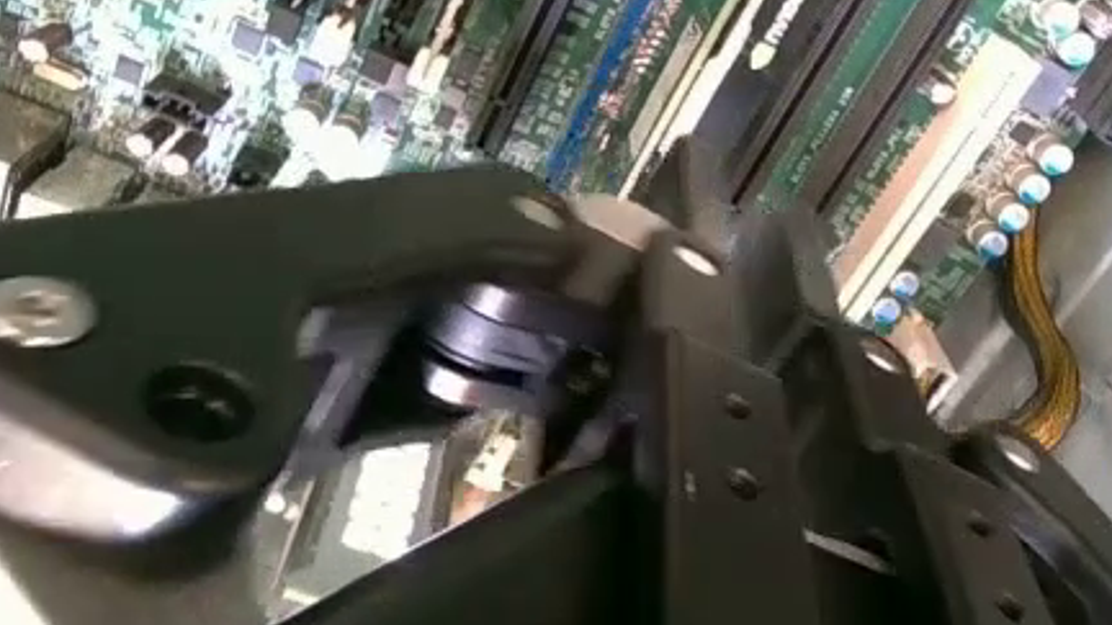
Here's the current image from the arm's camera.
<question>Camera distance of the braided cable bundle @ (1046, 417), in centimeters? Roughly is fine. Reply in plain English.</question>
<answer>The braided cable bundle @ (1046, 417) is at a depth of 22 centimeters.</answer>
